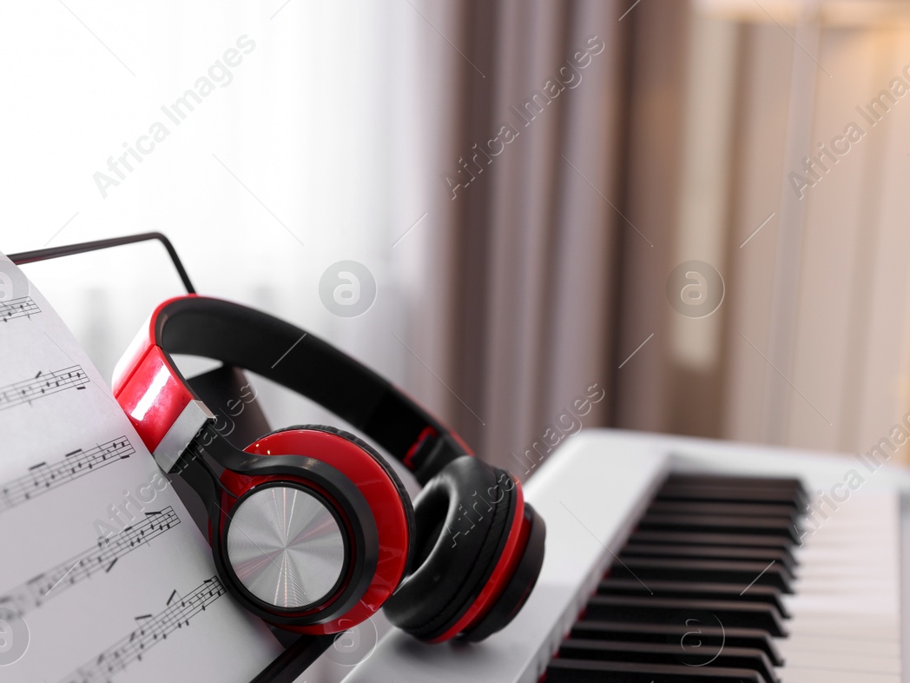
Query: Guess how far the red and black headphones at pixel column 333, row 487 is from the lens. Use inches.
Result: 23.7 inches
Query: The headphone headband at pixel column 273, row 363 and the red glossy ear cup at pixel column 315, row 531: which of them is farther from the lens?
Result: the headphone headband
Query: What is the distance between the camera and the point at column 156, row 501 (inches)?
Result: 24.2 inches
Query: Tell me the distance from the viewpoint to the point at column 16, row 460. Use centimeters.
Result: 56.0 centimeters
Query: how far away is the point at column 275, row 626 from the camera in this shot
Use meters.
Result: 0.627 meters
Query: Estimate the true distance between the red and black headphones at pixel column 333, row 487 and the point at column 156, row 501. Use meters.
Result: 0.067 meters
